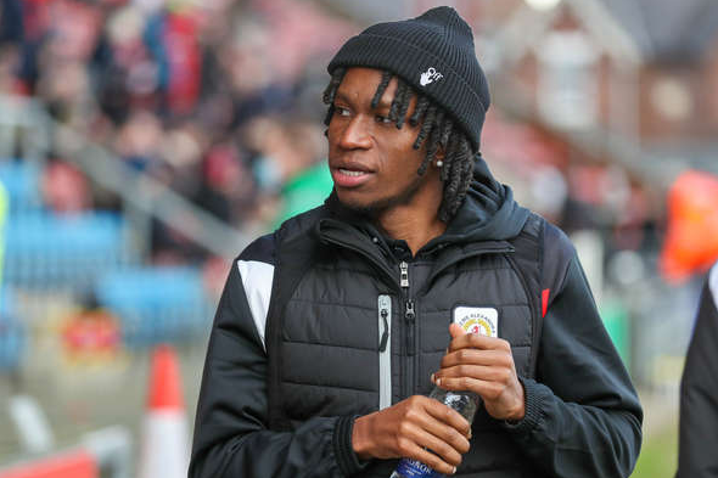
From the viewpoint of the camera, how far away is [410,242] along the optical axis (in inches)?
184

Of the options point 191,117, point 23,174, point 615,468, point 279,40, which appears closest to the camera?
point 615,468

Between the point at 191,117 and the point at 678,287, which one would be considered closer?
the point at 678,287

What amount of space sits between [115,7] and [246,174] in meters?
2.52

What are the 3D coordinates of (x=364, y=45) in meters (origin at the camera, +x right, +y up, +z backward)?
(0.01, 0.34, -4.55)

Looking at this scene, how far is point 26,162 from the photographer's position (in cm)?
2291

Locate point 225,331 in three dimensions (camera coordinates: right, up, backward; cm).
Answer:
(-23, -16, -462)

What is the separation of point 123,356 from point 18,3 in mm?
4734

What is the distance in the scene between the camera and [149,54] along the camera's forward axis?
27.9 m

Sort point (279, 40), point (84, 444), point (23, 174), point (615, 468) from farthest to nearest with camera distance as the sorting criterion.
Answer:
point (279, 40) > point (23, 174) > point (84, 444) > point (615, 468)

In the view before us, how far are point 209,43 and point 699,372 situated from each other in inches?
1114

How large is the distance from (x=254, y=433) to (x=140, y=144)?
21.7 metres

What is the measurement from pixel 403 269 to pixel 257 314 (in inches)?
10.6

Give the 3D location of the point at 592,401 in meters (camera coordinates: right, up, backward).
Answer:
(0.42, -0.29, -4.68)

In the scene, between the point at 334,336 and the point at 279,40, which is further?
the point at 279,40

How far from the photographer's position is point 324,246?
4.67 m

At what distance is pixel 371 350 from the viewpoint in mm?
4483

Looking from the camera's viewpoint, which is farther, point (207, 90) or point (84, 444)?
point (207, 90)

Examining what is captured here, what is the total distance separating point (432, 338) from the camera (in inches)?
176

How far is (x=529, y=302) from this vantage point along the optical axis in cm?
457

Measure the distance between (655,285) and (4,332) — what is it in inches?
309

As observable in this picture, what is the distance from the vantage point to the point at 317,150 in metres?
31.3

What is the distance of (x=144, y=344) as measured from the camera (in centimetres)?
2201
